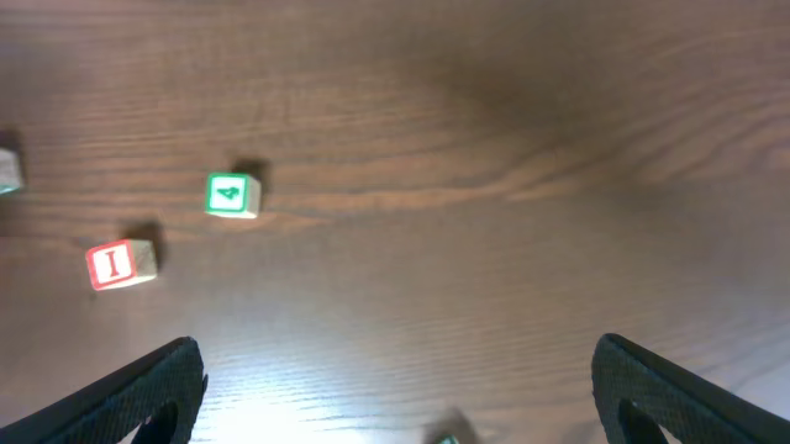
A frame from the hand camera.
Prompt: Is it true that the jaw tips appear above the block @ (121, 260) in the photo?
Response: No.

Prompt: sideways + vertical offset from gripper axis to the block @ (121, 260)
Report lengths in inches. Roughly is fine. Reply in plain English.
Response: The alignment correction needed for the block @ (121, 260) in the tool frame is 8 in left and 3 in down.

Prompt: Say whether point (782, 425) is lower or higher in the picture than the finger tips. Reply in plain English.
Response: In the picture, point (782, 425) appears lower than the finger tips.

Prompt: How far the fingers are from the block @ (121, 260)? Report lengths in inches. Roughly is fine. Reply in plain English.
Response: The fingertips are 11 in from the block @ (121, 260).

